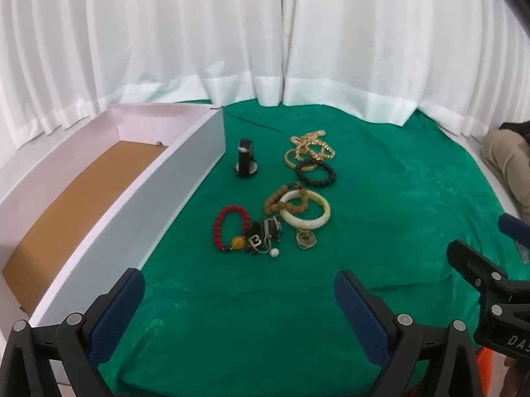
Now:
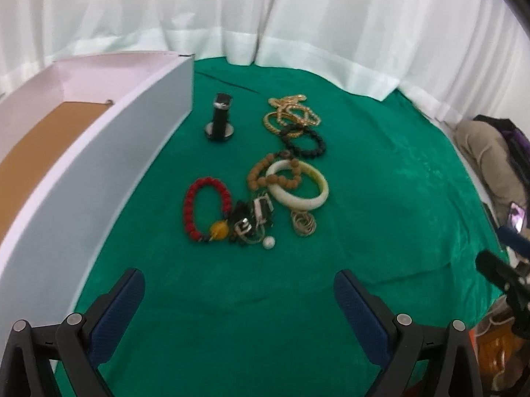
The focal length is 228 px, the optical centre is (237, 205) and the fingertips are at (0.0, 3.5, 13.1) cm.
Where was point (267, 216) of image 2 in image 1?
[273, 233]
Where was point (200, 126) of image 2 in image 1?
[231, 164]
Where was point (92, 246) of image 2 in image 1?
[142, 255]
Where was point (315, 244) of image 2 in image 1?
[313, 255]
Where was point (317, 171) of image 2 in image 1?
[322, 198]
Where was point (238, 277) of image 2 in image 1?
[248, 276]
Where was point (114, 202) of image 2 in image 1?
[160, 224]
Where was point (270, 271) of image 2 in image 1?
[273, 273]
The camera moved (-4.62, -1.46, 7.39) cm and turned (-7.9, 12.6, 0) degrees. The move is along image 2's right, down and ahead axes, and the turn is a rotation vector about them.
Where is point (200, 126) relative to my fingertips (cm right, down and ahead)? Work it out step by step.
Same point in image 1: (231, 164)
Lens distortion: too large to triangulate
Depth ≈ 31.5 cm
Right of the camera ≈ -5.4 cm
Down from the camera ≈ -11.6 cm
Offset = (right, down, depth) - fingertips = (-5.4, -11.6, 31.5) - (0.0, 3.5, 13.1) = (-5.4, -15.1, 18.4) cm
Between the fingers? no
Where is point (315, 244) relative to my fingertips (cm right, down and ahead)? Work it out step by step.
Same point in image 1: (313, 255)
Lens distortion: small
Corrected for the turn = (313, 255) rotated by (7.9, -12.6, 0) degrees = (259, 221)
Disparity in x = 259 - 315 = -56 px
Pixels from centre = 259 - 237 = 22 px
Depth = (focal length · move right - pixels from centre · move ahead) / disparity = (228 · (-4.62) - 22 · 7.39) / (-56) = (-1053.36 - 162.58) / (-56) = -1215.94 / (-56) = 21.7 cm
Right of the camera ≈ 7.8 cm
Down from the camera ≈ 3.9 cm
Offset = (right, down, depth) - fingertips = (7.8, 3.9, 21.7) - (0.0, 3.5, 13.1) = (7.8, 0.4, 8.6) cm
Between the fingers? no
